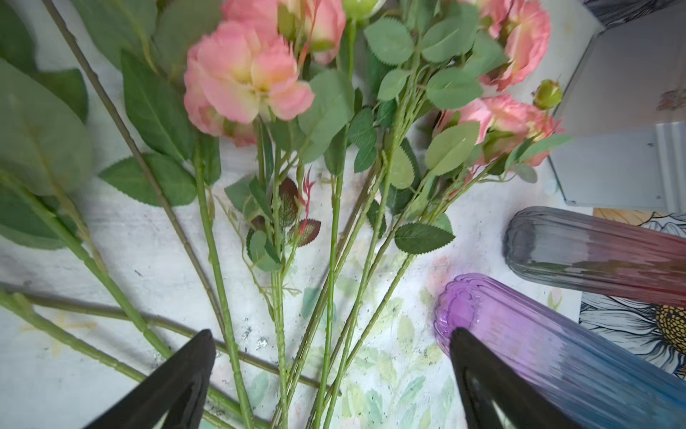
<question>Quick check: fingertips to the rose-tinted vase seen at (568, 249), along the approach axis, how far? Tell me briefly.</question>
<answer>18.2 centimeters ahead.</answer>
<question>quick check: the rose-tinted vase seen at (568, 249) left or right of the tool tip
Tell me briefly.</question>
<answer>Right for the rose-tinted vase seen at (568, 249).</answer>
